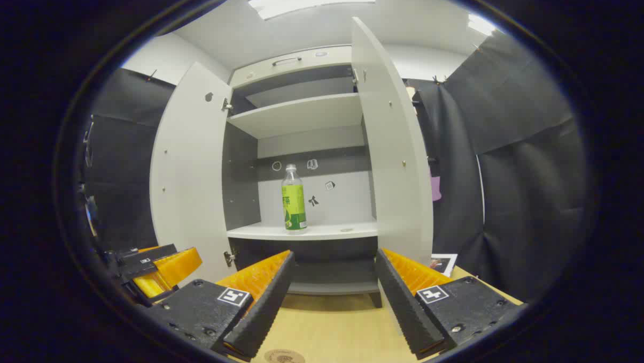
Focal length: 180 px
Q1. Let me know the depth of pixel (x=408, y=171).
Options: 3.4 inches | 7.1 inches
A1. 7.1 inches

Q2. Given pixel (x=246, y=294) and pixel (x=418, y=213), return the one closer to the camera.
Options: pixel (x=246, y=294) | pixel (x=418, y=213)
A2. pixel (x=246, y=294)

Q3. quick check: pixel (x=254, y=107) or pixel (x=293, y=189) closer to cam?
Options: pixel (x=254, y=107) | pixel (x=293, y=189)
A3. pixel (x=293, y=189)

Q4. Depth ordering question: pixel (x=326, y=271) in front of pixel (x=289, y=74) relative to the camera?
Options: No | Yes
A4. No

